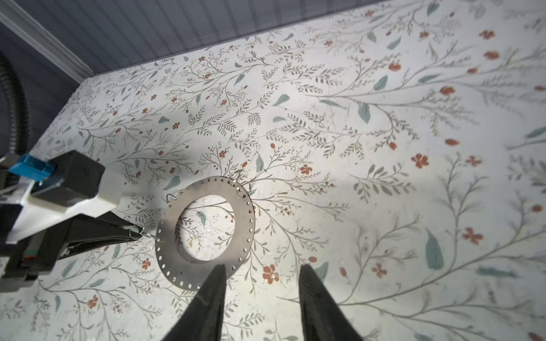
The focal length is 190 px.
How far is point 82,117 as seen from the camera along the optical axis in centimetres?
53.7

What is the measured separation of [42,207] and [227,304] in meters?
0.18

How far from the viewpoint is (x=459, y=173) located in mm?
201

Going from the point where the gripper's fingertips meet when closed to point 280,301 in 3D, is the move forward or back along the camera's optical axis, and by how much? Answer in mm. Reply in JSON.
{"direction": "forward", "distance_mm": 104}

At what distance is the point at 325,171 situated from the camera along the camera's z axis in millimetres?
247

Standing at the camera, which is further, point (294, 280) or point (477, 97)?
point (477, 97)

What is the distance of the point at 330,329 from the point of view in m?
0.06

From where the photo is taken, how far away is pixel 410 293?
0.562 feet

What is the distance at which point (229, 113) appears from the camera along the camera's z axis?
1.162ft

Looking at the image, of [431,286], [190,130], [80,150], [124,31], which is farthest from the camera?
[124,31]

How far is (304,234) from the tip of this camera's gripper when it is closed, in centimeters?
13.8

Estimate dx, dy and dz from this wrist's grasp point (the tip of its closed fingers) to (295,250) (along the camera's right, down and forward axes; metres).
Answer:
(0.037, 0.039, 0.122)

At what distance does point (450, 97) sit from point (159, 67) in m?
0.62

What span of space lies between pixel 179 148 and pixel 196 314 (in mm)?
327

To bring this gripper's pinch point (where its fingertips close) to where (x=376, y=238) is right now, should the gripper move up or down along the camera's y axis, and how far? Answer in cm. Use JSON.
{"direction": "down", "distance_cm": 2.0}

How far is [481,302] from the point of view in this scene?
0.512 ft

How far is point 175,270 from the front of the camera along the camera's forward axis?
249 mm

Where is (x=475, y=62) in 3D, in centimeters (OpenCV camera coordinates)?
(27.8, -12.7, 25.0)

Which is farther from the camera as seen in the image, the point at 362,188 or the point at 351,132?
the point at 351,132

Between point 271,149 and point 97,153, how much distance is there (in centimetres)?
40.8

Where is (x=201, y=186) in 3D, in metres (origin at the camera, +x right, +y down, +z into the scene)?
(-0.095, 0.030, 0.298)

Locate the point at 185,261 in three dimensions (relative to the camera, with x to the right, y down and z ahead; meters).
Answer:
(-0.101, 0.117, 0.250)

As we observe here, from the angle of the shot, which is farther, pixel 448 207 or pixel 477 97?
pixel 477 97

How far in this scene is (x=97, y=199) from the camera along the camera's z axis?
0.15 m

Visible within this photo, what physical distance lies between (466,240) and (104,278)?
43.8cm

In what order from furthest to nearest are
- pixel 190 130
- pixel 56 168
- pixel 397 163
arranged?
pixel 190 130 > pixel 397 163 > pixel 56 168

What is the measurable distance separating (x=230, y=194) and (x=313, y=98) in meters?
0.19
